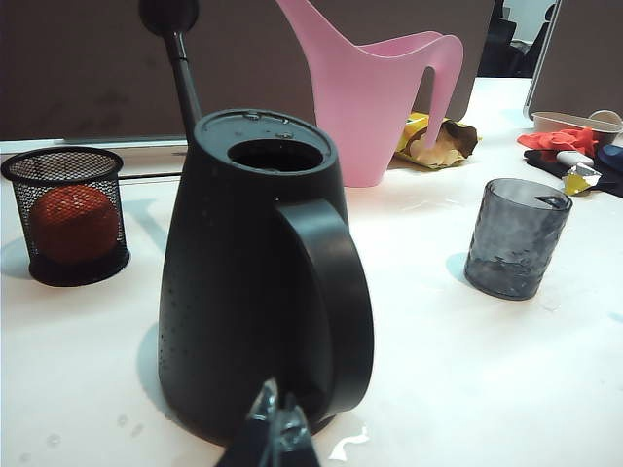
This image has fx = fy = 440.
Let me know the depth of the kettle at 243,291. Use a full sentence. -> The kettle at 243,291 lies at roughly 22.5 centimeters from the camera.
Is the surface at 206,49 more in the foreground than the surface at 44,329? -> No.
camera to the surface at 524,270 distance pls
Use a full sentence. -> The distance from the camera to the surface at 524,270 comes out to 41.3 centimeters.
